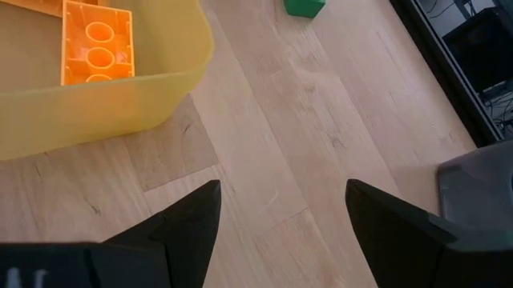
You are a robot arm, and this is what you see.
### What's the planar correction from the current tool axis to the yellow bin located at [56, 116]?
[A] left 8.2 cm; up 3.3 cm
[B] right 8.2 cm; up 3.3 cm
[C] right 8.2 cm; down 3.3 cm
[D] left 8.2 cm; down 3.3 cm
[A]

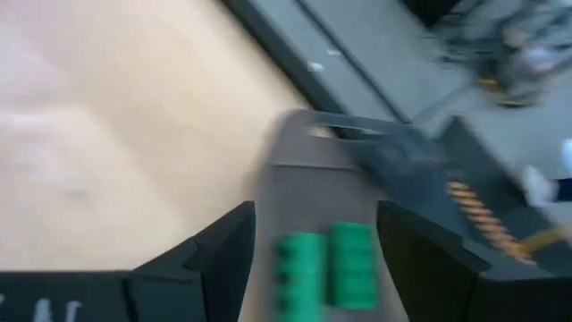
### What's the planar correction from the current tool axis to the green block located at [354, 269]?
[A] left 3.8 cm; down 8.8 cm
[B] right 3.8 cm; down 8.8 cm
[C] right 3.8 cm; up 8.8 cm
[D] left 3.8 cm; up 8.8 cm
[B]

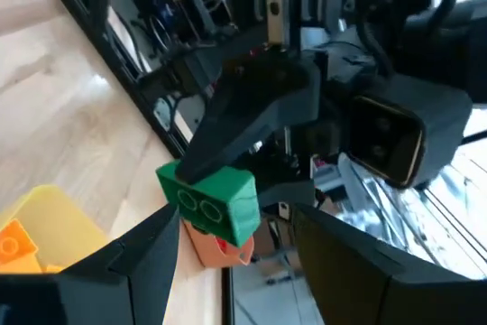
### What's the planar correction from the current tool axis to the yellow bin located at [64, 233]?
[A] left 12.8 cm; down 8.1 cm
[B] right 12.8 cm; up 8.1 cm
[C] right 12.8 cm; down 8.1 cm
[D] left 12.8 cm; up 8.1 cm
[A]

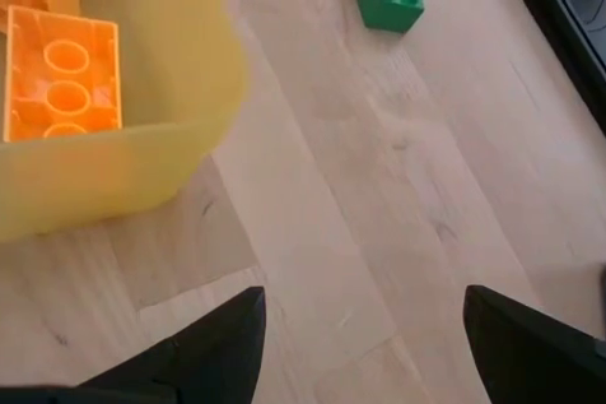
### What's the planar correction from the current tool axis to the yellow bin located at [0, 191]?
[A] right 8.4 cm; up 3.2 cm
[B] right 8.4 cm; down 3.2 cm
[C] left 8.4 cm; up 3.2 cm
[D] left 8.4 cm; down 3.2 cm
[C]

